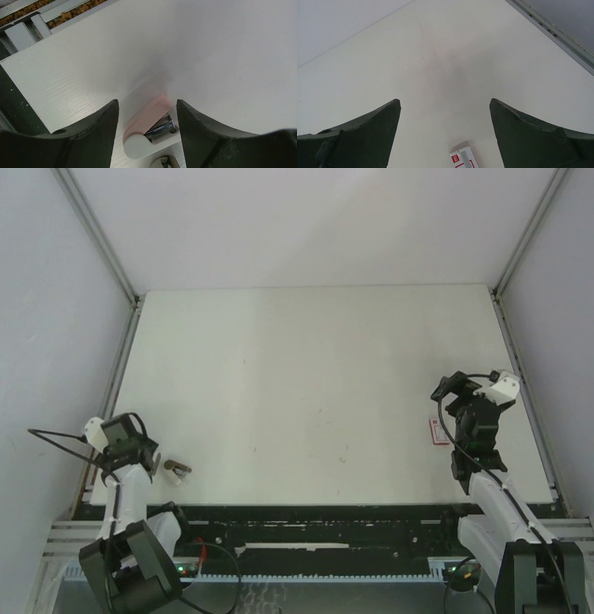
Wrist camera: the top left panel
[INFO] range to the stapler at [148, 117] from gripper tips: 1.5 centimetres
